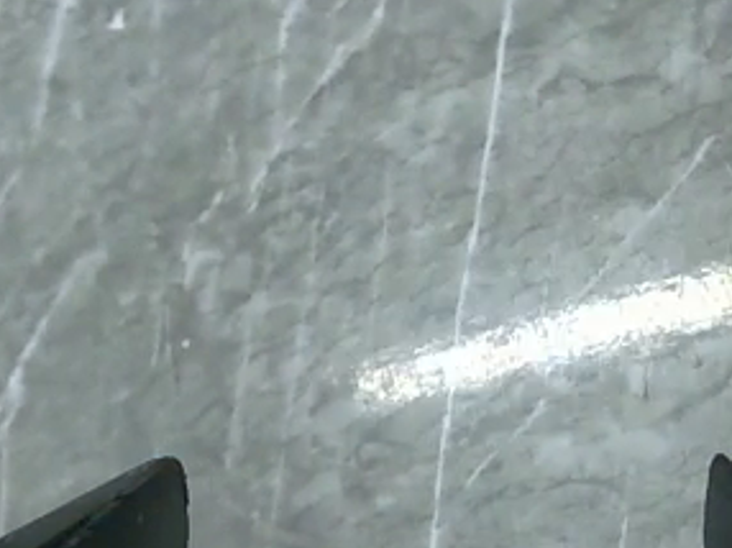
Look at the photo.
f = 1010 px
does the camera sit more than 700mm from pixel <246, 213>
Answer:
No.
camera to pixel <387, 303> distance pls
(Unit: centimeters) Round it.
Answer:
40cm.
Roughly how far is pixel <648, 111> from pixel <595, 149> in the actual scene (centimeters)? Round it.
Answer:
2cm.
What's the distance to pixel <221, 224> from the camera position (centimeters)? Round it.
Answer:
45cm.
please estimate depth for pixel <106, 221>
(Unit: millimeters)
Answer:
495mm.
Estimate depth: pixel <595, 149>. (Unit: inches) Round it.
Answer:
14in.
